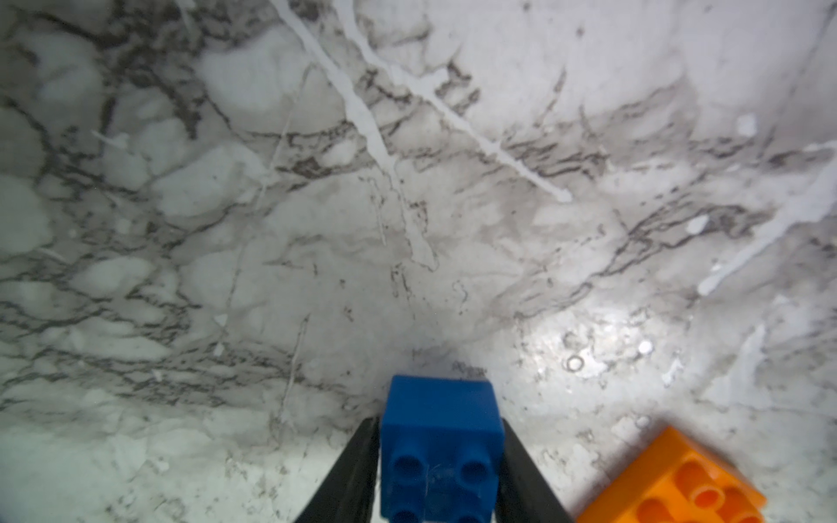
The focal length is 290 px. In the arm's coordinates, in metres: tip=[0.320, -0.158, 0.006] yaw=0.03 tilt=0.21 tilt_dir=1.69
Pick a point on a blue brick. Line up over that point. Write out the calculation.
Blue brick: pixel (442, 453)
Spot straight below the gripper: (428, 432)
Error right in the picture ~ 0.003 m
Error up in the picture ~ 0.015 m, after correcting for the viewing angle (in raw pixels, the point is below the landing spot)
Picture right, in the arm's axes = (cos(yaw), sin(yaw)) = (cos(0.03), sin(0.03)) = (1.000, 0.030)
Picture up, in the arm's axes = (-sin(yaw), cos(yaw)) = (-0.030, 1.000)
Move = error right * picture right + error up * picture up = 0.003 * (1.000, 0.030) + 0.015 * (-0.030, 1.000) = (0.003, 0.015) m
Goal = tip + move = (0.320, -0.158) + (0.003, 0.015) = (0.323, -0.143) m
Distance to move = sqrt(0.003**2 + 0.015**2) = 0.015 m
Lined up already (within 0.02 m)? 0.015 < 0.02, so yes
